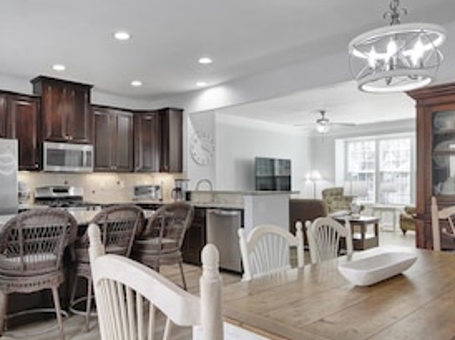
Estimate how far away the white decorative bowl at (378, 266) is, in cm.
179.2
